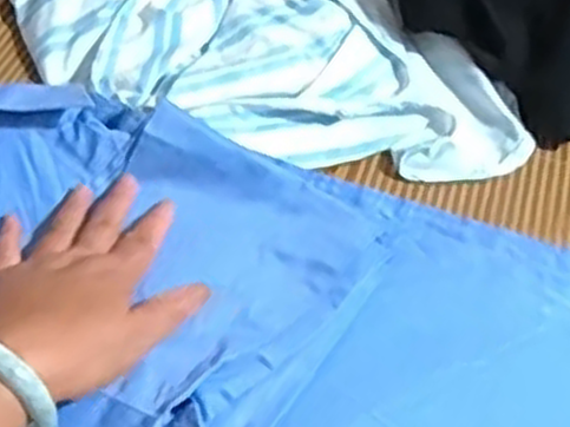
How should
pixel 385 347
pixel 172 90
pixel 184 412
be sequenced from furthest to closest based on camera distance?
pixel 172 90 → pixel 385 347 → pixel 184 412

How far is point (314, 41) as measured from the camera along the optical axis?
637 mm

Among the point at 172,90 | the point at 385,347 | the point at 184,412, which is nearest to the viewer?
the point at 184,412

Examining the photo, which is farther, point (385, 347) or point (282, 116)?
point (282, 116)

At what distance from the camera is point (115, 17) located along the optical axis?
2.138 feet

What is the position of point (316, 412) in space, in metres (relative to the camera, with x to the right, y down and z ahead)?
(0.015, 0.102, 0.491)

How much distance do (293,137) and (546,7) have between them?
19.5cm

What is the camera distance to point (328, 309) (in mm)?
532

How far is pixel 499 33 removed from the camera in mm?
639

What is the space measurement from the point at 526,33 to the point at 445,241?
0.167m

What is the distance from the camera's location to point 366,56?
2.091 ft

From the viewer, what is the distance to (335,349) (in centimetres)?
51.7

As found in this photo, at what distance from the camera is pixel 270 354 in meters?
0.506

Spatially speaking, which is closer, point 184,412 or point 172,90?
point 184,412

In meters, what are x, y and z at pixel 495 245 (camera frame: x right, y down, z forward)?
(0.127, 0.018, 0.580)

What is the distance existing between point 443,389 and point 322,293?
0.272 ft

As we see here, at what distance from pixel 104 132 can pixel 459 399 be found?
0.268 m

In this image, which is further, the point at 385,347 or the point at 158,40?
the point at 158,40

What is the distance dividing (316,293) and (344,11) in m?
0.221

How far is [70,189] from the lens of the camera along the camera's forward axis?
0.575 m

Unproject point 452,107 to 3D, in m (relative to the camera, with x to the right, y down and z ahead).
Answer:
(0.113, -0.074, 0.637)

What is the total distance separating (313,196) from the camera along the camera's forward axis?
0.577 meters

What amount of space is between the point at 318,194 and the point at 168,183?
3.74 inches
